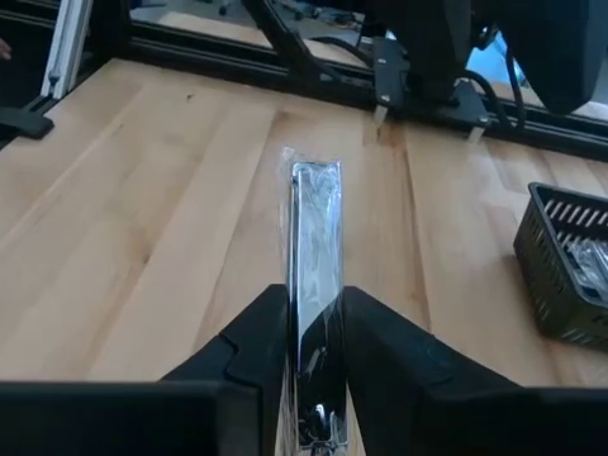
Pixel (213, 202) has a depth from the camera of 306 mm.
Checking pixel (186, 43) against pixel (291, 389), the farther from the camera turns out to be pixel (186, 43).
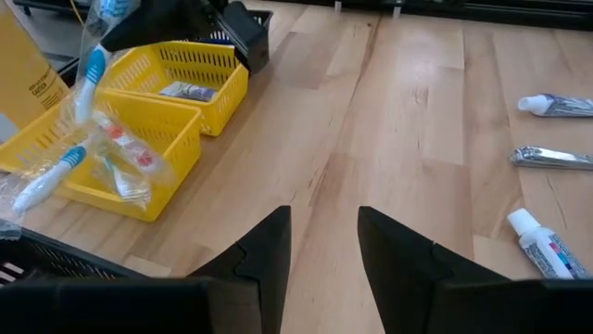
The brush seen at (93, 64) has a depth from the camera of 235 mm.
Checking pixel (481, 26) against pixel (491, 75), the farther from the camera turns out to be pixel (481, 26).
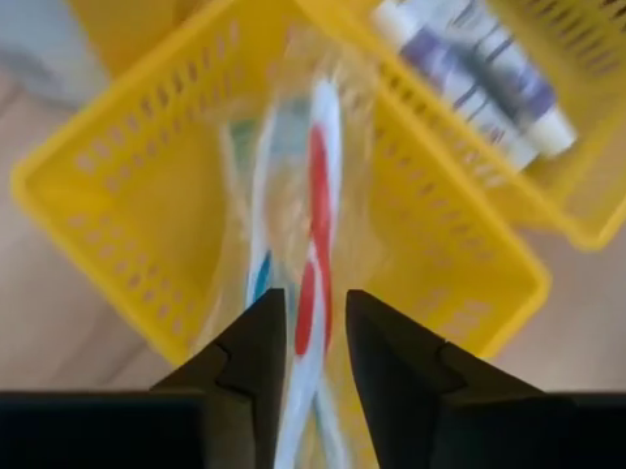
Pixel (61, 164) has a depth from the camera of 128 mm.
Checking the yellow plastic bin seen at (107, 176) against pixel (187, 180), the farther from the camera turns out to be pixel (187, 180).
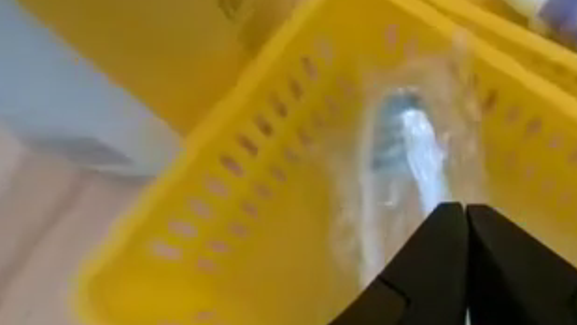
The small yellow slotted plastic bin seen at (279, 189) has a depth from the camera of 202 mm.
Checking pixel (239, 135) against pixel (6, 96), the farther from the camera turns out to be pixel (239, 135).
